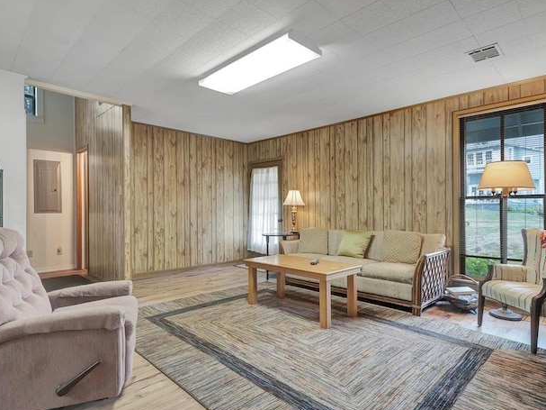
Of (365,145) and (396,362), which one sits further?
(365,145)

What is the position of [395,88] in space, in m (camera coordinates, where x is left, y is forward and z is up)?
(-1.42, 3.69, 1.35)

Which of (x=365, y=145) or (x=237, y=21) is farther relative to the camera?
(x=365, y=145)

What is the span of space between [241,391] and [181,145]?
4683mm

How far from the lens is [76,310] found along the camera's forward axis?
6.05 feet

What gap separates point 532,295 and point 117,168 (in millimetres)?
4906

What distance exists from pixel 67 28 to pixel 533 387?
4081mm

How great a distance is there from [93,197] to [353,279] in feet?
14.9

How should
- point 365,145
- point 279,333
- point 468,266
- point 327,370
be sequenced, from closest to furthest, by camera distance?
point 327,370, point 279,333, point 468,266, point 365,145

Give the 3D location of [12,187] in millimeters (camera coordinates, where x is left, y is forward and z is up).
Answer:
(2551, 3142, 167)

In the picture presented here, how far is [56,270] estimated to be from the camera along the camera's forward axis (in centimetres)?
603

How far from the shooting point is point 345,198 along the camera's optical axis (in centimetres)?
511

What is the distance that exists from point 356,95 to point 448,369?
3039mm

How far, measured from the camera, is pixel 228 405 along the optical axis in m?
1.84

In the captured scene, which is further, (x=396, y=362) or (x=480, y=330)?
(x=480, y=330)

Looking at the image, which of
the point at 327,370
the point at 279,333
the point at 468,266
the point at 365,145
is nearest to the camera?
the point at 327,370

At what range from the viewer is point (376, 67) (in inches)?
122

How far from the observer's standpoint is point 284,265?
3455 millimetres

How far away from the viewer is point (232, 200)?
21.8ft

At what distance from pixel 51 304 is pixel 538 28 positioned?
4181 millimetres

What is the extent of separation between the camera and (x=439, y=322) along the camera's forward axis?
313 cm

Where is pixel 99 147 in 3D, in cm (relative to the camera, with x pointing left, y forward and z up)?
(283, 522, 94)

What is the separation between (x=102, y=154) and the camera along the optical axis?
16.7ft
